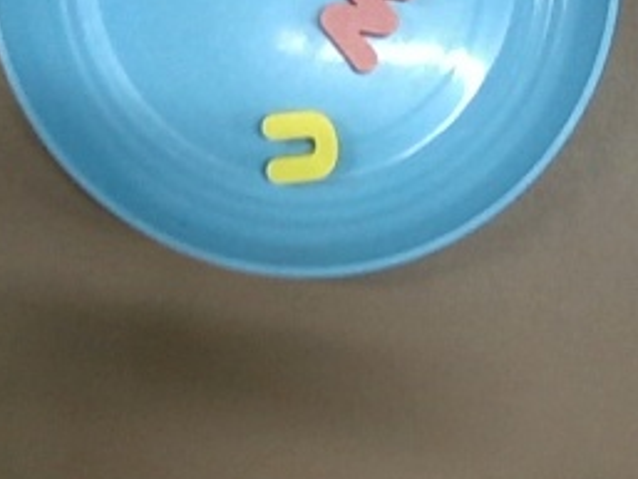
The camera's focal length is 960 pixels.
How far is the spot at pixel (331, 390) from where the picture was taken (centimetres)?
33.5 cm from the camera.
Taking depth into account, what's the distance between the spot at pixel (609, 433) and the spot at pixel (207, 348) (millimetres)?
Best guess: 145 mm.
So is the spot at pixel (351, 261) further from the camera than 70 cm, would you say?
no
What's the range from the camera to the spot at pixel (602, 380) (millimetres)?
Looks like 336 mm.
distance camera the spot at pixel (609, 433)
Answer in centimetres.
Approximately 33.9 cm.
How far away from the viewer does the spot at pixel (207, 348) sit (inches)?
Maybe 13.1 in.
